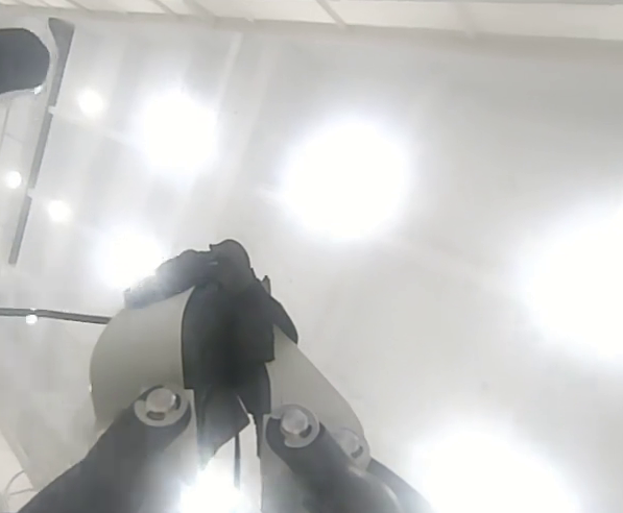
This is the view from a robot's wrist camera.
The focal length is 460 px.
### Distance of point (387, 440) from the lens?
455 cm.

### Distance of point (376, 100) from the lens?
483 cm.

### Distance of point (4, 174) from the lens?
588 cm.

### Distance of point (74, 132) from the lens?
591 cm.

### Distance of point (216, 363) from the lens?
11 cm.

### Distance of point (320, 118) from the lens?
498 cm.

